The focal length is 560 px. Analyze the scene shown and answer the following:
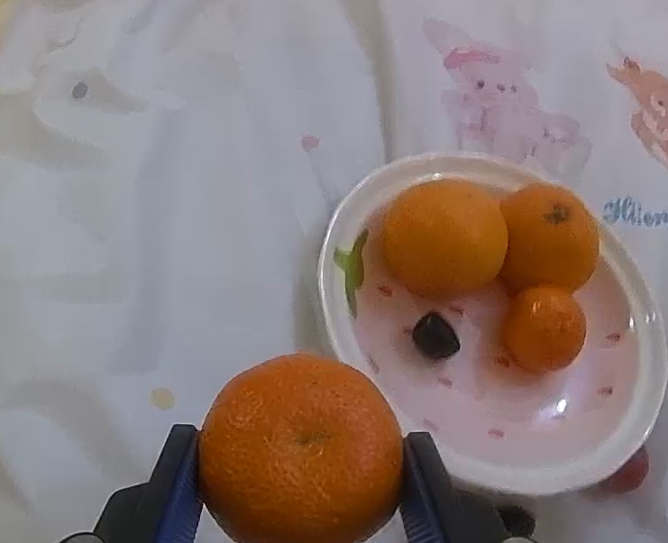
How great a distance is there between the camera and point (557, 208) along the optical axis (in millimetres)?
273

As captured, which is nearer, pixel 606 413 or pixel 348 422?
pixel 348 422

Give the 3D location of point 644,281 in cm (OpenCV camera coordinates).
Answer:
(18.5, 0.4, 29.5)

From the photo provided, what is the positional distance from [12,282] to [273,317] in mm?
124

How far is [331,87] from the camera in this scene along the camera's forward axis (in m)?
0.343

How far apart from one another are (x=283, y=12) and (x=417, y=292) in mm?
233

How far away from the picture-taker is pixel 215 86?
0.310 m

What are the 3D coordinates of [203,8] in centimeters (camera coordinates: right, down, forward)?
(-8.8, -18.5, 35.1)

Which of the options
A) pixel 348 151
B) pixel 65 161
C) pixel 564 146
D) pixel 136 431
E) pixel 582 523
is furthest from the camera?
pixel 564 146

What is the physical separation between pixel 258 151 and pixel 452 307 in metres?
0.134

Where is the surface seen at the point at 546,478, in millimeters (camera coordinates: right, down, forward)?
(96, 90, 222)

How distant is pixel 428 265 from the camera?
260mm

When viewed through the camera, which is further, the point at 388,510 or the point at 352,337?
the point at 352,337

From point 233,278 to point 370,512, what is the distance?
0.171 meters

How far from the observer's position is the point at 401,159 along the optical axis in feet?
1.066

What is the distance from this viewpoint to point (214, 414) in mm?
108

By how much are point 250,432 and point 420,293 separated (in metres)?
0.182

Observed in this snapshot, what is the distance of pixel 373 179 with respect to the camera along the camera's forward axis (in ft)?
0.975

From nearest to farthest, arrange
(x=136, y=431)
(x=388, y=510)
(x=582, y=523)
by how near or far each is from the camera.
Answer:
(x=388, y=510) → (x=136, y=431) → (x=582, y=523)

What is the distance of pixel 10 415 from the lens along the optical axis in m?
0.193

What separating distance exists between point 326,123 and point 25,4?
0.780 ft

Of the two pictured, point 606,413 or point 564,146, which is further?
point 564,146

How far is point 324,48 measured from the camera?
1.182ft
